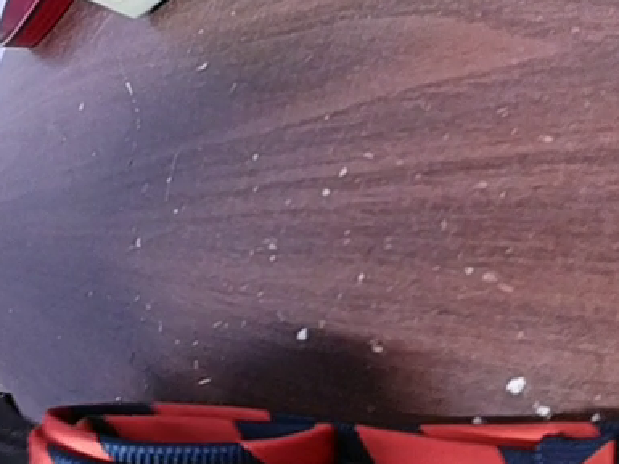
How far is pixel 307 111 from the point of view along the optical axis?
0.149 m

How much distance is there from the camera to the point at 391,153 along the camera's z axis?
4.93 inches

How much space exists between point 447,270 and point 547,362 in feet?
0.092

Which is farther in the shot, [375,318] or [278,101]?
[278,101]

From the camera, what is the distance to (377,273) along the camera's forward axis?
0.119 m

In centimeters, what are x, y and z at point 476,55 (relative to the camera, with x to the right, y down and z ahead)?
(3.7, -4.0, 11.6)

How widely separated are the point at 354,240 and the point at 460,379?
4.2 centimetres

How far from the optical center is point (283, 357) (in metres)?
0.131

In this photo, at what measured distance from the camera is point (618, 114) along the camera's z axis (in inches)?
3.55

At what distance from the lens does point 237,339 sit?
145 millimetres

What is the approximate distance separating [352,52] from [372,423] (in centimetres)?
9.5

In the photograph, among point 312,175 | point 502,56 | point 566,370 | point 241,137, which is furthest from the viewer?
point 241,137

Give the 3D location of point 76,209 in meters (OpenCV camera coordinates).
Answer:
(-0.111, -0.012, 0.246)

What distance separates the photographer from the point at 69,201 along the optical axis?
0.256 meters

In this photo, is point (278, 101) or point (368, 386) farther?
point (278, 101)

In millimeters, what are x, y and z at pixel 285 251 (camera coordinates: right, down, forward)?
(-6, 5, 141)

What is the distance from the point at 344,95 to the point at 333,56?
1.5cm

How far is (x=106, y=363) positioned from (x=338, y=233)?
11.3cm

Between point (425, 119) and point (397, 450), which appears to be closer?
point (397, 450)

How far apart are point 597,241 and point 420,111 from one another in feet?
0.170

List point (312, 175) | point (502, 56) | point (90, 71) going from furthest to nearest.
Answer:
point (90, 71) → point (312, 175) → point (502, 56)

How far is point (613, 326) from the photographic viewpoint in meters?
0.082

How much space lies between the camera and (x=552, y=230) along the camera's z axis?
0.309 feet
